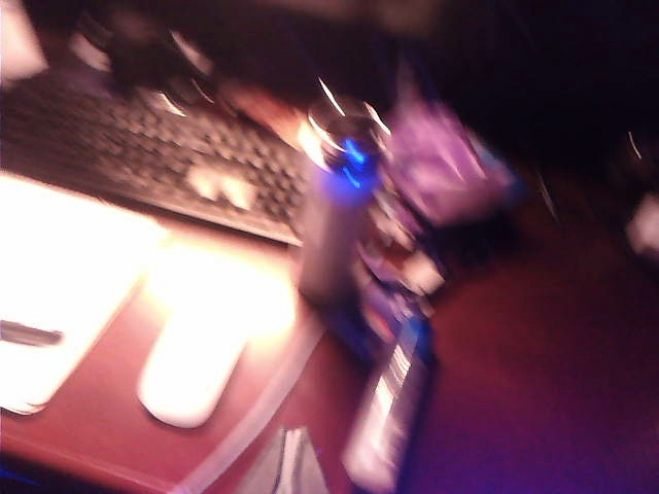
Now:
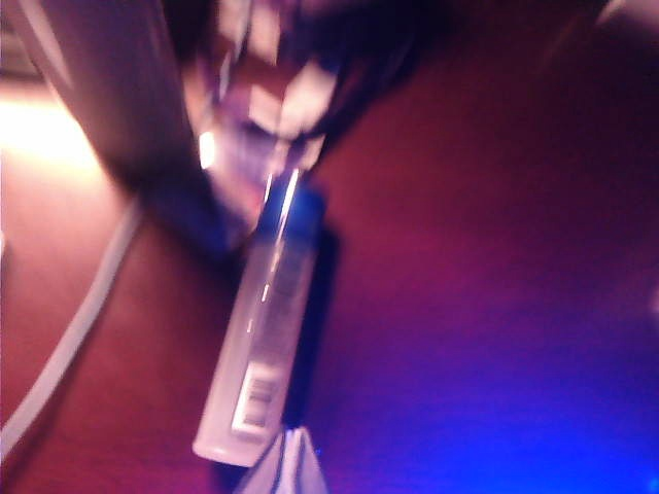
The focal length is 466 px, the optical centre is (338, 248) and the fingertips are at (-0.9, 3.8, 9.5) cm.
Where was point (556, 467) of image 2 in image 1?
out of view
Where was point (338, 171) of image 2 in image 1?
[446, 322]
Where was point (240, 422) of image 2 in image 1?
[385, 457]
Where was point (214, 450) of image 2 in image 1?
[369, 471]
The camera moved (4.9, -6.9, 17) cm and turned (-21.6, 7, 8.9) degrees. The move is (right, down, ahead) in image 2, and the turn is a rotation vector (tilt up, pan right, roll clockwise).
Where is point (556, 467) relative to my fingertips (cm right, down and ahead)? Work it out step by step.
Same point in image 1: out of view, so can't triangulate
Depth: about 26.7 cm
Right of the camera = (x - centre x) * depth / focal length = (556 - 338) * 26.7 / 466 = 12.5 cm
Down from the camera = (y - centre y) * depth / focal length = (467 - 248) * 26.7 / 466 = 12.5 cm
From the fingertips = (right, down, depth) - fingertips = (12.5, 12.5, 26.7) - (-0.9, 3.8, 9.5) = (13.4, 8.7, 17.2) cm
Is that point where the fingertips would close? no
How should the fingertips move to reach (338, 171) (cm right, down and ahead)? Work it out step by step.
Same point in image 1: (446, 322)
Lens distortion: small
With the camera's turn undone = (446, 322) rotated by (21.6, -7, -8.9) degrees = (385, 132)
Parallax in x = 385 - 338 = 47 px
Pixels from centre = 385 - 338 = 47 px
Depth = (focal length * move right - pixels from centre * move ahead) / parallax = (466 * 4.9 - 47 * 17) / 47 = (2283.4 - 799) / 47 = 1484.4 / 47 = 31.6 cm
Right of the camera = (x - centre x) * depth / focal length = (338 - 338) * 31.6 / 466 = 0.0 cm
Down from the camera = (y - centre y) * depth / focal length = (171 - 248) * 31.6 / 466 = -5.2 cm
From the fingertips = (right, down, depth) - fingertips = (0.0, -5.2, 31.6) - (-0.9, 3.8, 9.5) = (0.9, -9.0, 22.1) cm
Is that point where the fingertips would close? no
